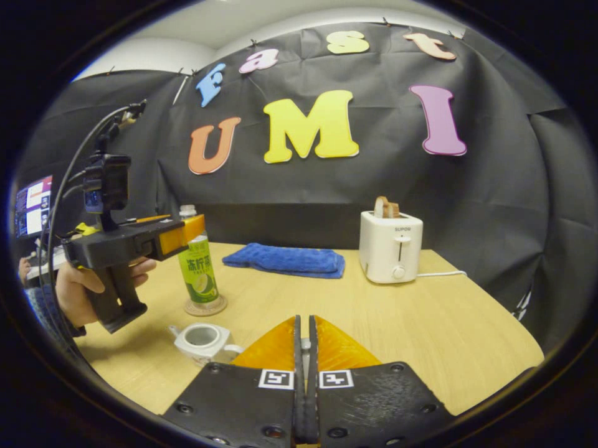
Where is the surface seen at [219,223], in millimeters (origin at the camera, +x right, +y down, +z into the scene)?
(-339, -6, 810)

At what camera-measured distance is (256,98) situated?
70.7 centimetres

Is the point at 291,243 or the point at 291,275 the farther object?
the point at 291,243

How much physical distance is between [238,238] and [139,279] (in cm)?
59.9

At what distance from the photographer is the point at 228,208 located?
30.80 inches

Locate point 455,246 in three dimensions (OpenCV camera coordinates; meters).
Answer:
(0.486, 0.077, 0.482)

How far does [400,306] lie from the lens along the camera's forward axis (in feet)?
0.963

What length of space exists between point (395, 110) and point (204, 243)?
674mm

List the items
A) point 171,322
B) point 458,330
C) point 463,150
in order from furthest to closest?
point 463,150
point 171,322
point 458,330

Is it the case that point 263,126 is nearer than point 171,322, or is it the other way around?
point 171,322

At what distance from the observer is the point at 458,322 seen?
20.1cm

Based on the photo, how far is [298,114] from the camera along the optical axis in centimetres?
63.9

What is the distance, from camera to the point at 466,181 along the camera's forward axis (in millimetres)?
424

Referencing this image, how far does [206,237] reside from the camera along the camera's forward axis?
314 millimetres

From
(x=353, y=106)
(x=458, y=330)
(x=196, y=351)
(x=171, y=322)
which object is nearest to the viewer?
(x=196, y=351)

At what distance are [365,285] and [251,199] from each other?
533 millimetres

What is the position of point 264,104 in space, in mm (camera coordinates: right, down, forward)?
(-150, -570, 693)

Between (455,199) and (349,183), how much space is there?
342 mm

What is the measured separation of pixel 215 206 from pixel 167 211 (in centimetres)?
38.6

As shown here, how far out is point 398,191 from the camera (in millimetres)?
539

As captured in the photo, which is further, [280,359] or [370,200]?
[370,200]

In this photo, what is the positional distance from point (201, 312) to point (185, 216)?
0.635 feet

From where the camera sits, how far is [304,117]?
631mm
